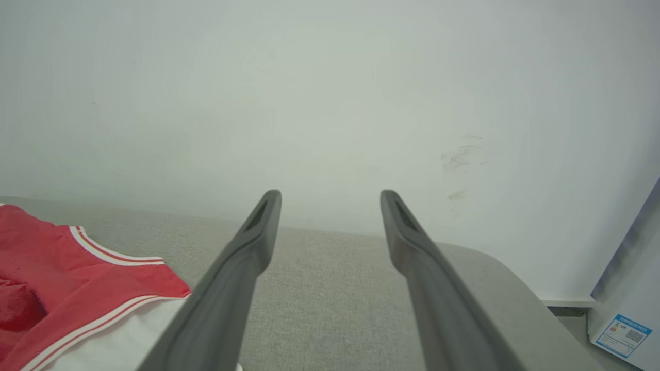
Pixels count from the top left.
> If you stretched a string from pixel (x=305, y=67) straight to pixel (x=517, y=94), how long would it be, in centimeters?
44 centimeters
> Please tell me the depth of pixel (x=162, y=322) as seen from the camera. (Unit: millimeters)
228 millimeters
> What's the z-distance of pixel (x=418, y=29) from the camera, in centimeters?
48 centimeters
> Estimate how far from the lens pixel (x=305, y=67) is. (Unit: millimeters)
509 millimeters
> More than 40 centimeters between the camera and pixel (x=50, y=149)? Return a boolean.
true
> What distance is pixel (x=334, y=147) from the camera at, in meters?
0.57 meters
